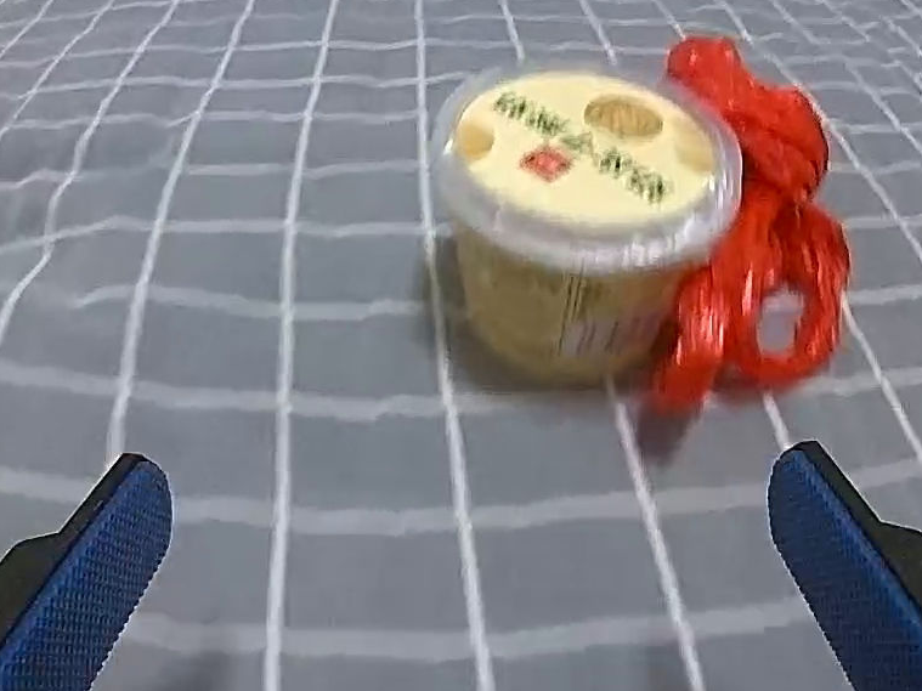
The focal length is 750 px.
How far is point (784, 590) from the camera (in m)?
0.166
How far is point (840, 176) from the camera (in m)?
0.302
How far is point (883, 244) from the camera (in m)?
0.272
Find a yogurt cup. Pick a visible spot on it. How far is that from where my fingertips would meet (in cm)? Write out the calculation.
Where the fingertips would meet: at (463, 453), depth ≈ 13.1 cm
Yogurt cup: at (583, 187), depth ≈ 18.7 cm
Forward = object depth − fingertip depth = 18.7 − 13.1 = 5.6 cm
Right of the fingertips ≈ 3.0 cm
Down from the fingertips ≈ -5.3 cm
Straight-line distance = √(forward² + right² + down²) = √(5.6² + 3.0² + (-5.3)²) = 8.3 cm
